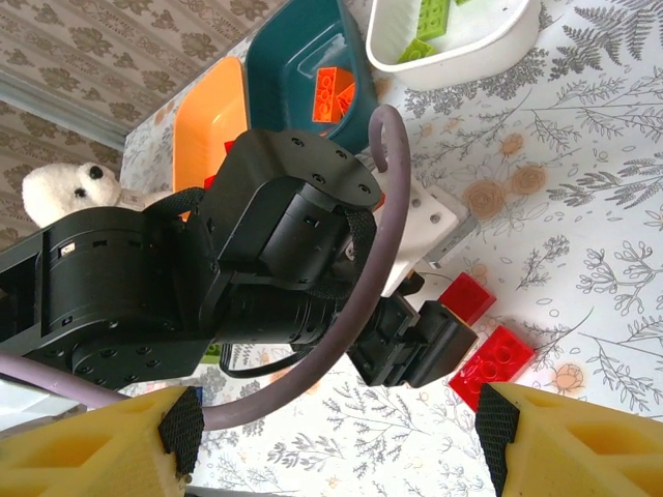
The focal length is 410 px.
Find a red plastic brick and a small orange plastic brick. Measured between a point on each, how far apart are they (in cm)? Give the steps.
Red plastic brick: pixel (502, 356), depth: about 30.4 cm
Small orange plastic brick: pixel (333, 80), depth: about 48.8 cm
Difference in the image plane: about 31.3 cm
Depth difference = 48.8 - 30.4 = 18.4 cm
Total distance = sqrt(difference in the image plane^2 + depth difference^2) = sqrt(31.3^2 + 18.4^2) = 36.3 cm
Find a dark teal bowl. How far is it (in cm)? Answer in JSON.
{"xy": [312, 35], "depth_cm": 56.6}
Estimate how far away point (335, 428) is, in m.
0.404
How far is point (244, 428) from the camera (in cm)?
48.0
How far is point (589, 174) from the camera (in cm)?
31.8
